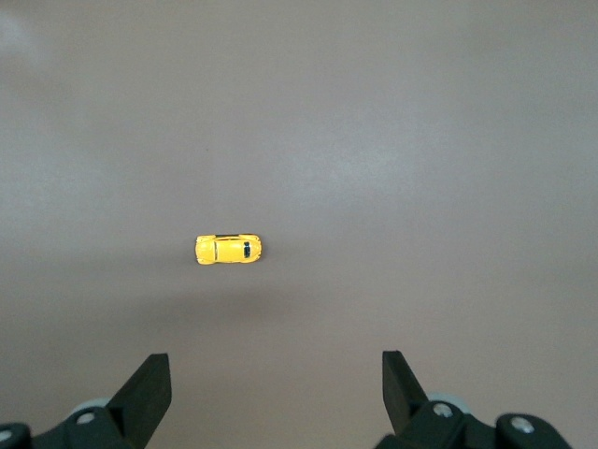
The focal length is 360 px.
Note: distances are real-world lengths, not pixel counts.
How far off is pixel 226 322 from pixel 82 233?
0.283 metres

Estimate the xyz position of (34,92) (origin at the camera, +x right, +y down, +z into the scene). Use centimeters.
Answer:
(-43.7, -21.9, 58.5)

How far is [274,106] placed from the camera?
58.8 centimetres

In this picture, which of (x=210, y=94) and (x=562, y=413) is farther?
(x=562, y=413)

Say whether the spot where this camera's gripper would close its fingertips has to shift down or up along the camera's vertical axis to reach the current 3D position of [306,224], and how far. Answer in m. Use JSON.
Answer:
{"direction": "up", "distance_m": 0.063}

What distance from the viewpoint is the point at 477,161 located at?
596 millimetres

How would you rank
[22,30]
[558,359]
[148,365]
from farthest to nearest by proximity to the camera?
[558,359] → [22,30] → [148,365]

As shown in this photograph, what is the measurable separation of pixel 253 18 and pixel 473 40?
0.357 meters

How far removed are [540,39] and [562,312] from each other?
456mm

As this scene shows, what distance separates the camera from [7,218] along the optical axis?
0.598 metres

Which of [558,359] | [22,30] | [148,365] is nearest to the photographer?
[148,365]

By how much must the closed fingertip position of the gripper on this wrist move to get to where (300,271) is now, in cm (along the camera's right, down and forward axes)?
(0.9, 1.7, 44.7)

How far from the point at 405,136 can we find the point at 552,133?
246 mm

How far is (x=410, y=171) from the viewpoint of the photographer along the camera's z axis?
23.53 inches

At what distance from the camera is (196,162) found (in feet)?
1.951

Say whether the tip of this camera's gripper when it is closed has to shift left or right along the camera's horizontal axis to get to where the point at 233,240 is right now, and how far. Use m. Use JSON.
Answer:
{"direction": "left", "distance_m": 0.098}

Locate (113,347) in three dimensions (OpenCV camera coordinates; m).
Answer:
(-0.321, 0.208, 0.613)

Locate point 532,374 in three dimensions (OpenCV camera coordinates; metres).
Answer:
(0.401, 0.258, 0.622)

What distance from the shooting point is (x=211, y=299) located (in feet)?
2.013

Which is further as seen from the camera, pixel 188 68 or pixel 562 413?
pixel 562 413

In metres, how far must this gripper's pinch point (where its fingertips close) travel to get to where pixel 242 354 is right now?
0.490

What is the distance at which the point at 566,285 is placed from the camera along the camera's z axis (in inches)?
24.07

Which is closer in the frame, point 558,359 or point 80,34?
point 80,34

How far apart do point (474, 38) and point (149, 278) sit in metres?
0.664

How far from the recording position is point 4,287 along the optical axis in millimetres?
605

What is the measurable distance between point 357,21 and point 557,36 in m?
0.325

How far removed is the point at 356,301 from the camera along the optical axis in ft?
2.012
